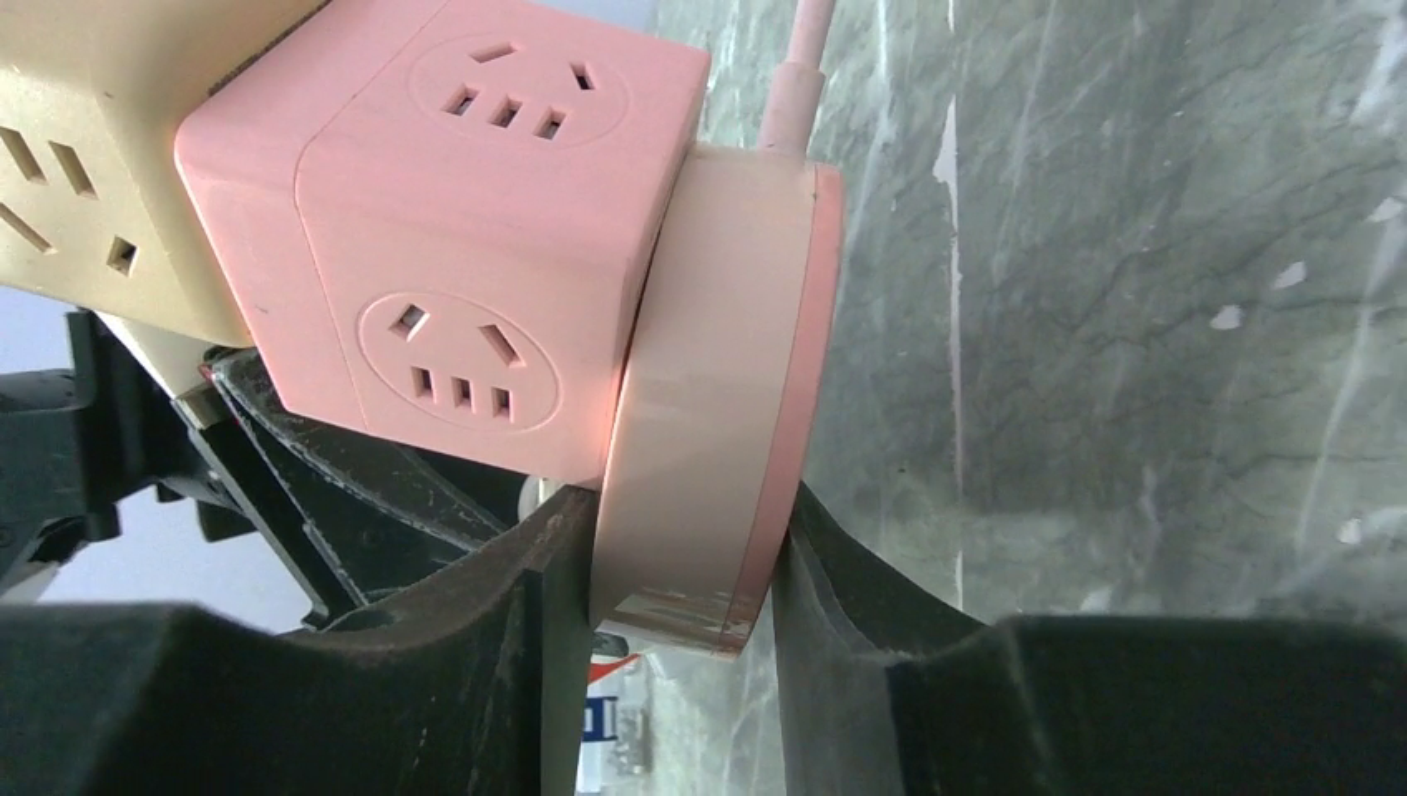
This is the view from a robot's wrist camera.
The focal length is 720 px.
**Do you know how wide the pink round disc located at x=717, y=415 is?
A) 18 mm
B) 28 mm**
B) 28 mm

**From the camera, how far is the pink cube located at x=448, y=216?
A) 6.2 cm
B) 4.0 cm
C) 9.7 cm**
C) 9.7 cm

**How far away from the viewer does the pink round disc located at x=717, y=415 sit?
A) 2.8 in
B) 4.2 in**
B) 4.2 in

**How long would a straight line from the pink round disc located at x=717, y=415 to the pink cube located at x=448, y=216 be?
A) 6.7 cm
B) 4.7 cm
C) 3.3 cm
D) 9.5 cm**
B) 4.7 cm

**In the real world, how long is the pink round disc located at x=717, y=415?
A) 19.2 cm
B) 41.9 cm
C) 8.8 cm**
C) 8.8 cm

